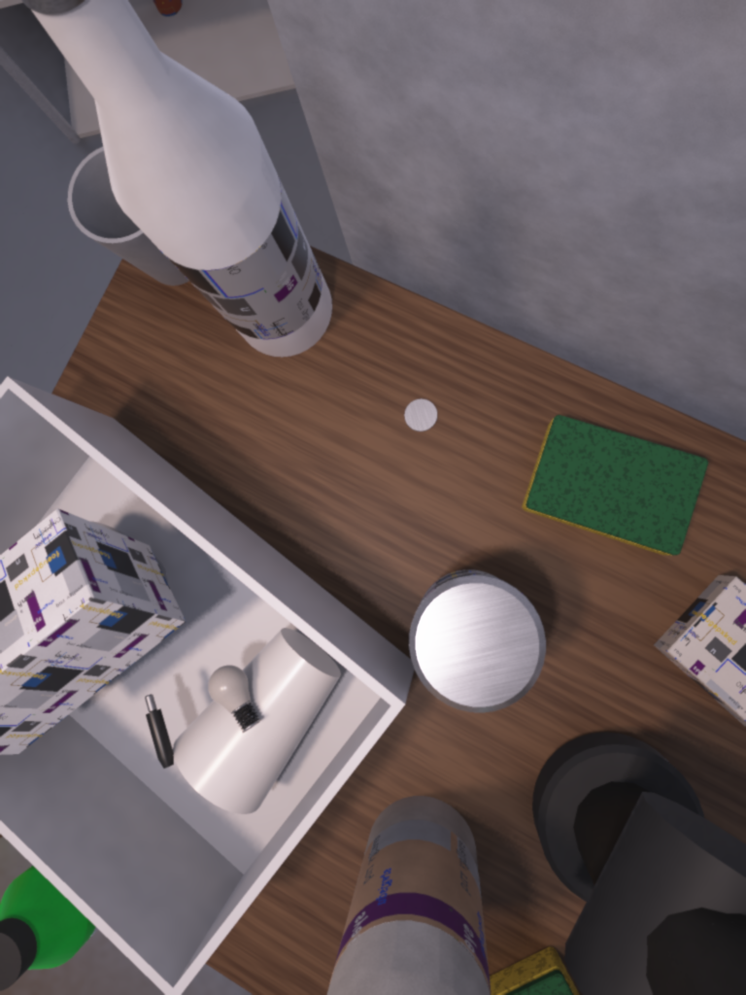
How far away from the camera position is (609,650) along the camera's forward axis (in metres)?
0.434

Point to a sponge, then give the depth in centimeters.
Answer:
(615,485), 41.7 centimeters

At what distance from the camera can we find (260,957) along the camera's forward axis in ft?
1.455

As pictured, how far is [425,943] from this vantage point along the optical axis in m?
0.276

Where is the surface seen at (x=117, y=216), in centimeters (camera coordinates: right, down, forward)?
(-18.7, -20.5, 45.4)

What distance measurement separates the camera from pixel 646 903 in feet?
0.893

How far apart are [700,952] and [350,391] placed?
37.3 centimetres

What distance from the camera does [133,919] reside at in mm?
351

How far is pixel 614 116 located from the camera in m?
0.473

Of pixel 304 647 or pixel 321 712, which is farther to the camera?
pixel 321 712

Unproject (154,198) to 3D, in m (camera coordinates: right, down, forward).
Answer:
(-0.097, -0.133, 0.278)

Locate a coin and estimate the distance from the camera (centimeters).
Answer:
[421,415], 46.1 centimeters

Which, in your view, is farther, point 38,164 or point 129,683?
point 38,164

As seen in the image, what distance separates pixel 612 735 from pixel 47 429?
43.5 centimetres

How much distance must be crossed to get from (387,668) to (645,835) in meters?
0.155

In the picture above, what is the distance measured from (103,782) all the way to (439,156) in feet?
2.067

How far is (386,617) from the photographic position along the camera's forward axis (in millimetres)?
453

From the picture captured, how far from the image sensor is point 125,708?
467 millimetres

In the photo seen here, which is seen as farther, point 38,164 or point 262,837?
point 38,164
